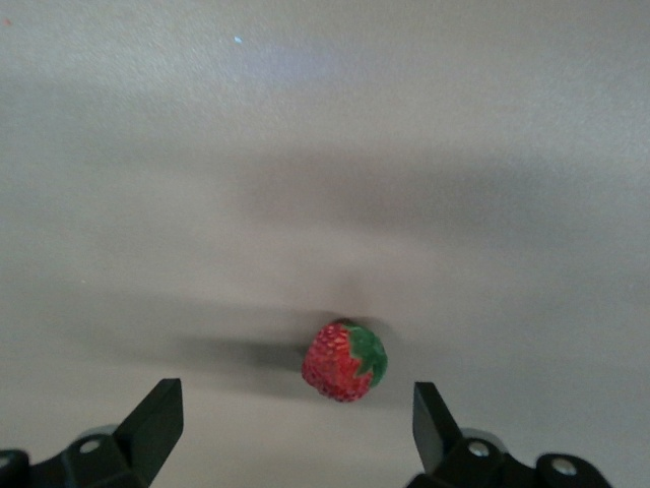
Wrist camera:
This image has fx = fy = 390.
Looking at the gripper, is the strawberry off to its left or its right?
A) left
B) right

B)

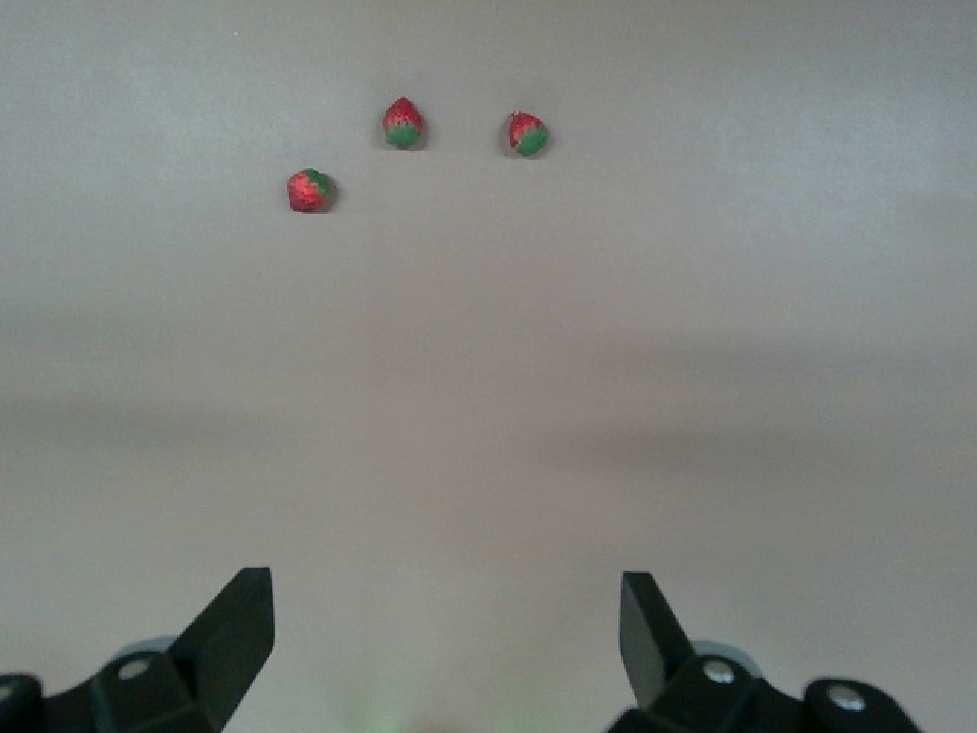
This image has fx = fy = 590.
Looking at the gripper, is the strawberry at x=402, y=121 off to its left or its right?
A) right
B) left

B)

